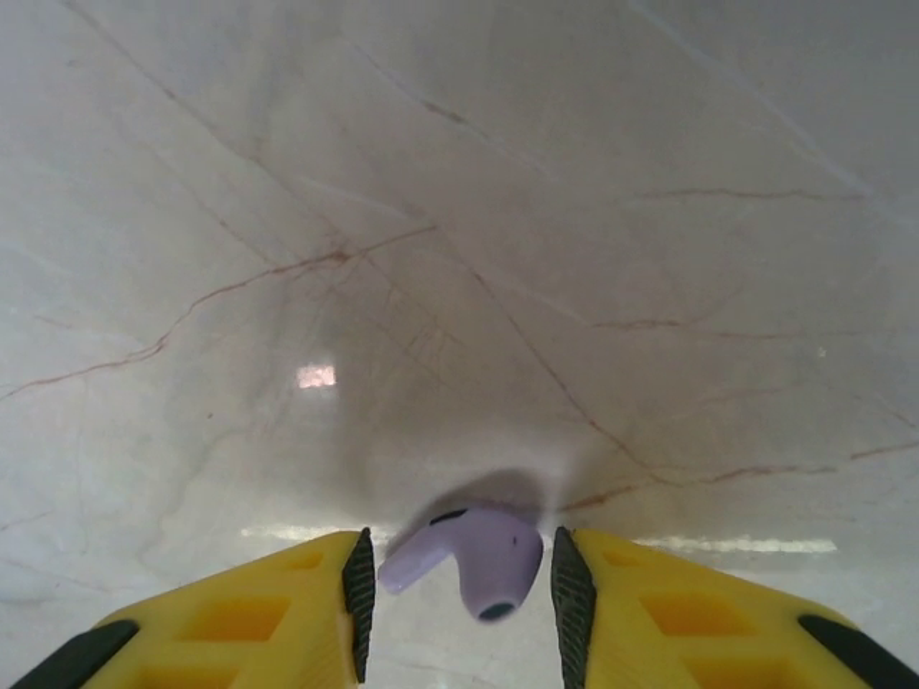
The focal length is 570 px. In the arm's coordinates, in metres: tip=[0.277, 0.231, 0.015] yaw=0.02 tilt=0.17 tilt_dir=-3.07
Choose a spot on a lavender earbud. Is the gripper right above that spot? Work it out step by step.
Lavender earbud: at (496, 549)
Where the gripper would land: (461, 559)
Gap right in the image: about 0.006 m
Gap up in the image: about 0.004 m
Image right, in the arm's axes = (cos(yaw), sin(yaw)) = (cos(0.02), sin(0.02)) = (1.000, 0.020)
Image up, in the arm's axes = (-sin(yaw), cos(yaw)) = (-0.020, 1.000)
Move = gap right * image right + gap up * image up = 0.006 * (1.000, 0.020) + 0.004 * (-0.020, 1.000) = (0.006, 0.004) m
New position = tip + move = (0.277, 0.231) + (0.006, 0.004) = (0.283, 0.235) m
Length of the move = sqrt(0.006^2 + 0.004^2) = 0.007 m
Lined up (within 0.02 m)? 0.007 < 0.02, so yes
